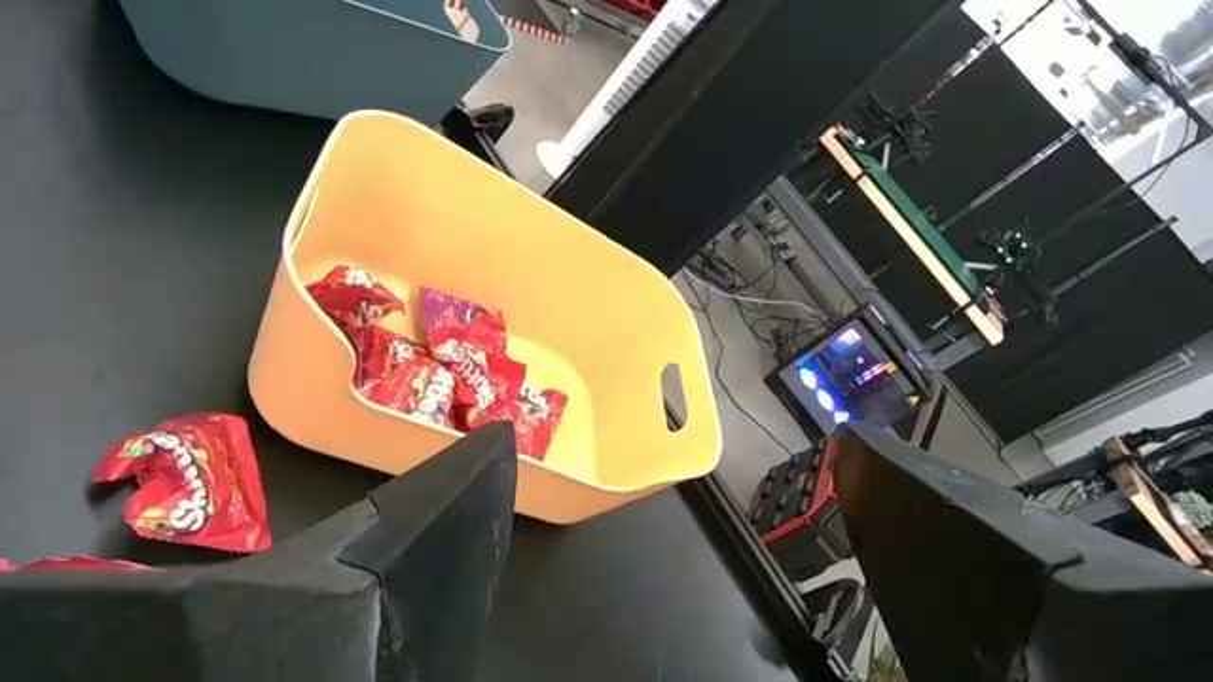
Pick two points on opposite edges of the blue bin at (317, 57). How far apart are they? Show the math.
Physical size: about 24.8 cm
Opposite edges: (152, 62), (493, 62)
Apparent size = 493 - 152 = 341 px
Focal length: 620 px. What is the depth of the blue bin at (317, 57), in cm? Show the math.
Depth = focal length * physical size / apparent size = 620 * 24.8 / 341 = 45.1 cm
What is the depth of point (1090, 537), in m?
0.066
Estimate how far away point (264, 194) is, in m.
0.430
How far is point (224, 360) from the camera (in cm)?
34.1
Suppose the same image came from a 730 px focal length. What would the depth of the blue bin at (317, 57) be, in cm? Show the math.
Depth = focal length * physical size / apparent size = 730 * 24.8 / 341 = 53.1 cm
